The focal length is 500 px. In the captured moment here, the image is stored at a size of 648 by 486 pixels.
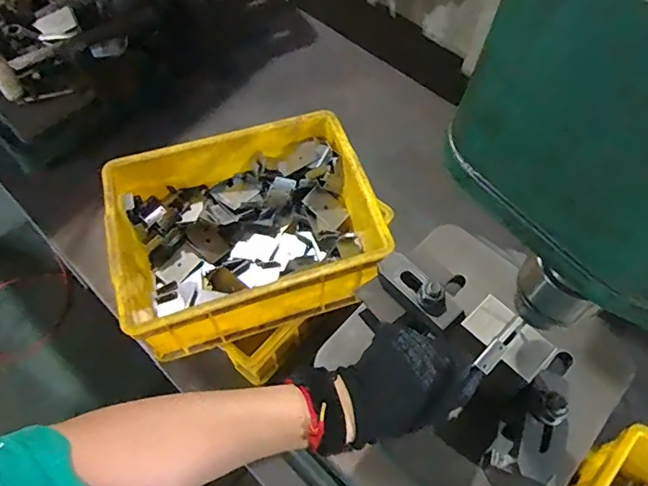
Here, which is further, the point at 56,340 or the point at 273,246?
the point at 56,340

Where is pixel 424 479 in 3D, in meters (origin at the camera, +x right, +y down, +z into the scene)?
(0.094, 0.221, 0.463)

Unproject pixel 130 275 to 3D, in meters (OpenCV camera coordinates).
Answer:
(-0.241, 0.040, 0.619)

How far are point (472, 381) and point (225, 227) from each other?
0.425 meters

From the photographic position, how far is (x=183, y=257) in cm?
71.9

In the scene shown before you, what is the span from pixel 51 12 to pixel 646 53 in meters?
1.164

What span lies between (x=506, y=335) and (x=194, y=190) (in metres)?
0.487

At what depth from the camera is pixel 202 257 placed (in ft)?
2.361

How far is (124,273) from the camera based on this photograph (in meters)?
0.588

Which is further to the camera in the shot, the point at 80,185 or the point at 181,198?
the point at 80,185

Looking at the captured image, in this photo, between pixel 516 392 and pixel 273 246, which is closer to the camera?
pixel 516 392

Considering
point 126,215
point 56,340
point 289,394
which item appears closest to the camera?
point 289,394

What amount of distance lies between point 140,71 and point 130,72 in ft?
0.063

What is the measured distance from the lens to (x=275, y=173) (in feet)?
2.340

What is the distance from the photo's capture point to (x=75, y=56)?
967 millimetres

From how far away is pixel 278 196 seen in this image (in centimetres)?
71.7

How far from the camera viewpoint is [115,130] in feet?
3.207

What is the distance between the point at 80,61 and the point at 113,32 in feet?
0.368

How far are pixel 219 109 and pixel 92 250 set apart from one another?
381mm

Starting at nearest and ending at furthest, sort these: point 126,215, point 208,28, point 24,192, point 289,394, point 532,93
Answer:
1. point 532,93
2. point 289,394
3. point 126,215
4. point 24,192
5. point 208,28

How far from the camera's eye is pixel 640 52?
125 mm

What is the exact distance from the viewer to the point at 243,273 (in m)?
0.706

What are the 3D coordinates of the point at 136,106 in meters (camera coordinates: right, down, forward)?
(-0.375, -0.272, 0.993)
